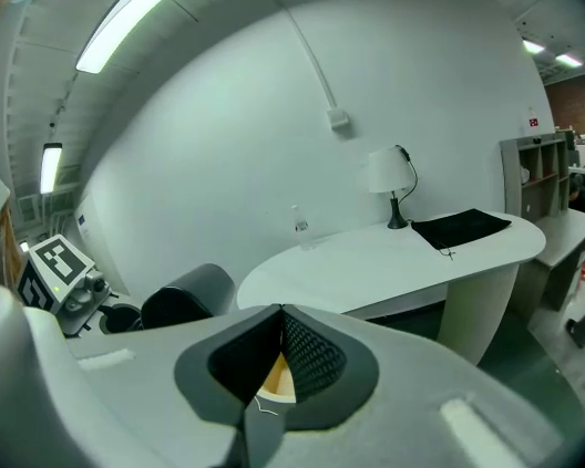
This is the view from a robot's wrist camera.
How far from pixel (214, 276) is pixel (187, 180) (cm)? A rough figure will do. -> ~108 centimeters
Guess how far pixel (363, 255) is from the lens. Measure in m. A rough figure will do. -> It's about 0.61 meters away.
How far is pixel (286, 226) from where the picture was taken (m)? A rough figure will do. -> Around 0.94 meters.
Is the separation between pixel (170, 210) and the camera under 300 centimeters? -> yes
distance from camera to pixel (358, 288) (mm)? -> Roughly 454 millimeters.
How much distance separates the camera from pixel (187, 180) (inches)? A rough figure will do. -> Pixel (187, 180) sits about 38 inches away.
